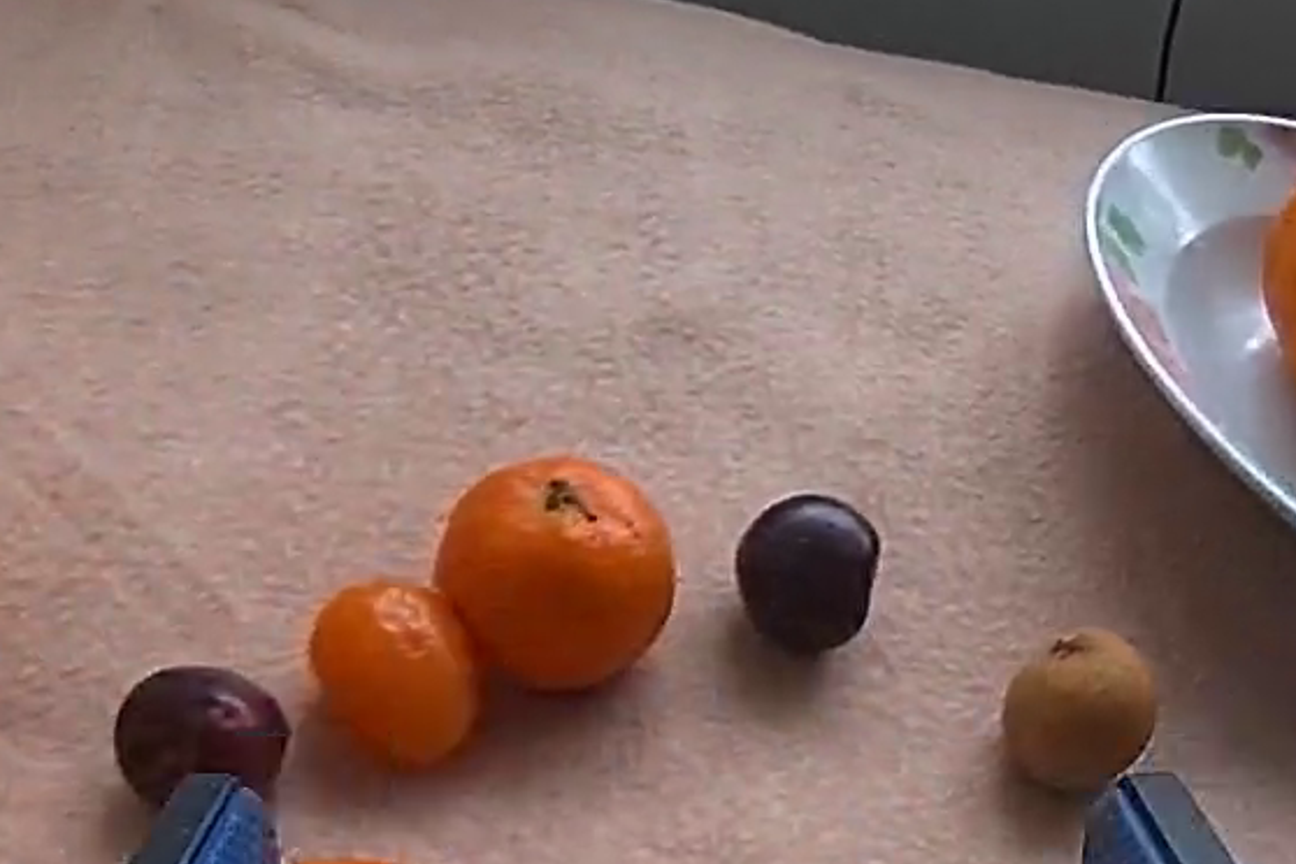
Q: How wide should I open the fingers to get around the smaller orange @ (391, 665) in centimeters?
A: 2.3 cm
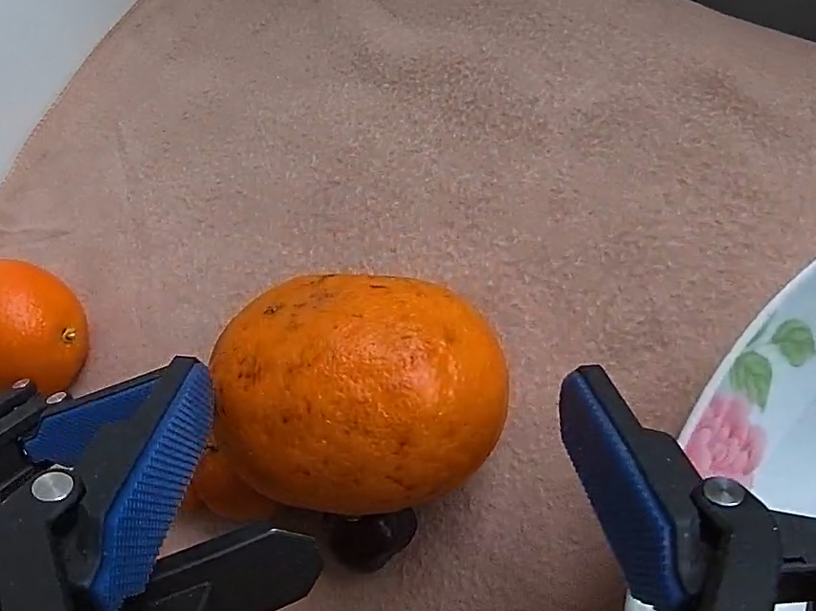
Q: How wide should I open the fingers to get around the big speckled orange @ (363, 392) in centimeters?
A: 6.2 cm
